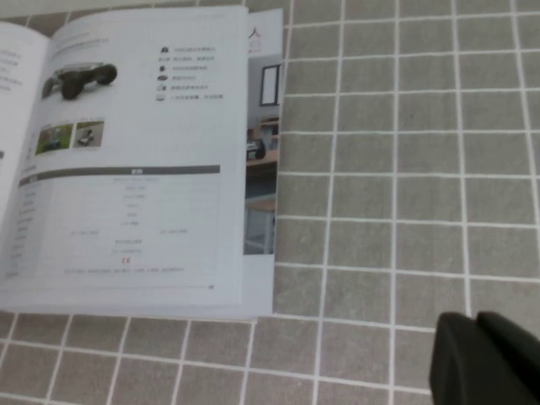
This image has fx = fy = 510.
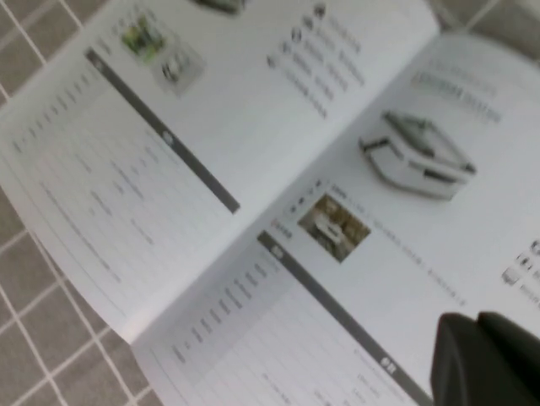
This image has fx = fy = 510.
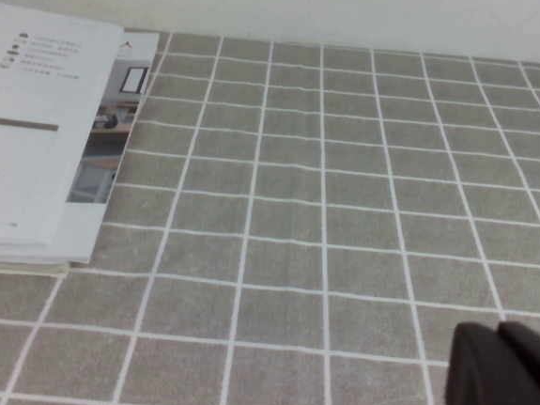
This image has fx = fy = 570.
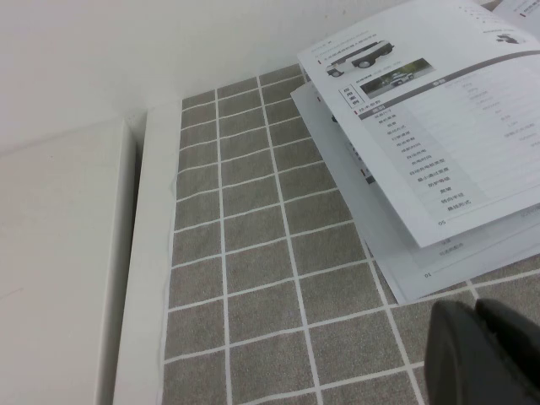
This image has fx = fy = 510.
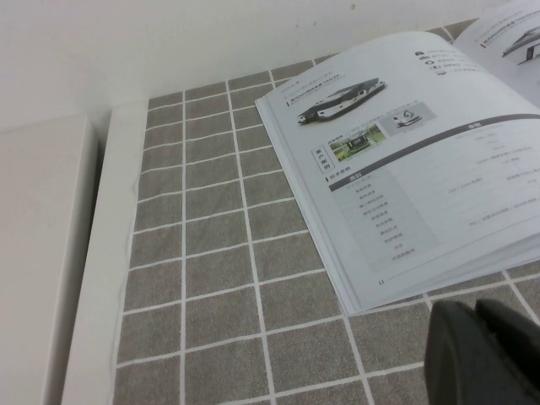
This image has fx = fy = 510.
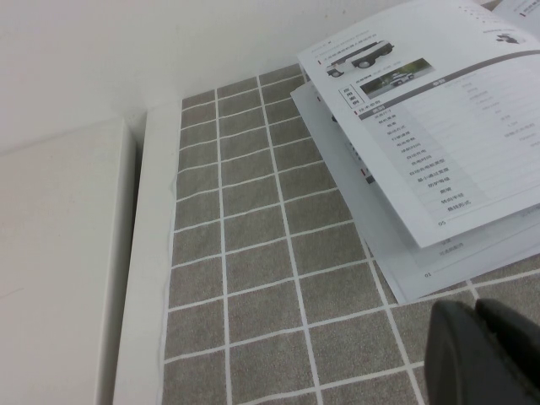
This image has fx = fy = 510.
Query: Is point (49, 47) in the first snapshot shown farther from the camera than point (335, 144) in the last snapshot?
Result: yep
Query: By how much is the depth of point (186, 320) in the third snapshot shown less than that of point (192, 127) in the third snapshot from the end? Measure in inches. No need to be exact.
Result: 9
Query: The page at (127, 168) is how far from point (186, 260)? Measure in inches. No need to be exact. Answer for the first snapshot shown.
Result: 4
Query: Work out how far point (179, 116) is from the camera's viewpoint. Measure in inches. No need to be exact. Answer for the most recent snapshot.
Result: 22
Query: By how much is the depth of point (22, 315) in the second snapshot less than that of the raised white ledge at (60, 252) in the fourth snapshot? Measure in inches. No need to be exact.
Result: 3
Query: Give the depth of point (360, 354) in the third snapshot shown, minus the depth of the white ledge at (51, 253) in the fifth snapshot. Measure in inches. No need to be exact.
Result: -5
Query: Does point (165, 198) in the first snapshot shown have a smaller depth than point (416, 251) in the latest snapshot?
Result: nope
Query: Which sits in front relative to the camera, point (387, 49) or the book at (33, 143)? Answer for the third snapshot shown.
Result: book at (33, 143)
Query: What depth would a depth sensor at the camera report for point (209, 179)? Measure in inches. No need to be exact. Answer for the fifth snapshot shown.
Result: 17
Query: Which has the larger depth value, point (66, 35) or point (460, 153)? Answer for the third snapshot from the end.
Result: point (66, 35)
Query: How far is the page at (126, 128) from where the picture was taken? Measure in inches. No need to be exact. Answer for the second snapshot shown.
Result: 14
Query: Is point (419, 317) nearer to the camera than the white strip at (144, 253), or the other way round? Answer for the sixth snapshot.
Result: point (419, 317)
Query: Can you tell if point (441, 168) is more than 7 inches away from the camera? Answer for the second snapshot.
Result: yep
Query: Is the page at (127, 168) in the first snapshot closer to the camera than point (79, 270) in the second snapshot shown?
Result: nope
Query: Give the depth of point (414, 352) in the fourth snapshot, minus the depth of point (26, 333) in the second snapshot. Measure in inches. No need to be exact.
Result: -3
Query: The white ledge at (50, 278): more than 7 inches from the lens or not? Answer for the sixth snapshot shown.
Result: yep
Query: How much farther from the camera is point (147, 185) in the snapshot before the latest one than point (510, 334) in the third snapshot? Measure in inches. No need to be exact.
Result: 14
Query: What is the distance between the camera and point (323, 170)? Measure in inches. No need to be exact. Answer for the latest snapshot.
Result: 17
